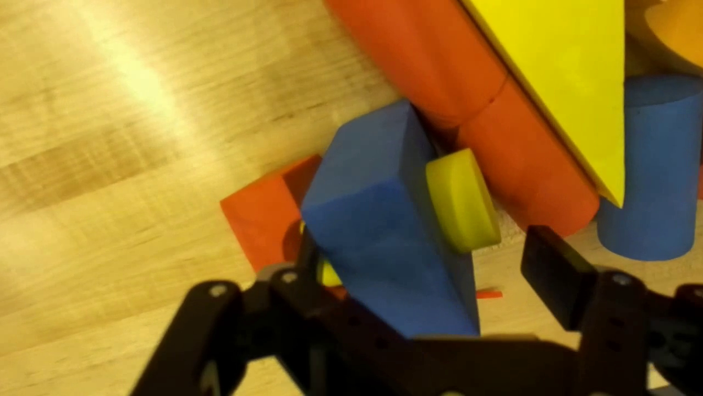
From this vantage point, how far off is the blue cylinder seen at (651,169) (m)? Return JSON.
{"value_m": 0.168}
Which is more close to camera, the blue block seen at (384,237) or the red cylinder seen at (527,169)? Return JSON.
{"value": "blue block"}
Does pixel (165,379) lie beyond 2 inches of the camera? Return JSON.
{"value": true}
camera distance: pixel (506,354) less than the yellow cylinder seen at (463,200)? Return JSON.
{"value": true}
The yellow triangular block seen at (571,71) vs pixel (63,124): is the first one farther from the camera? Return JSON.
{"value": false}
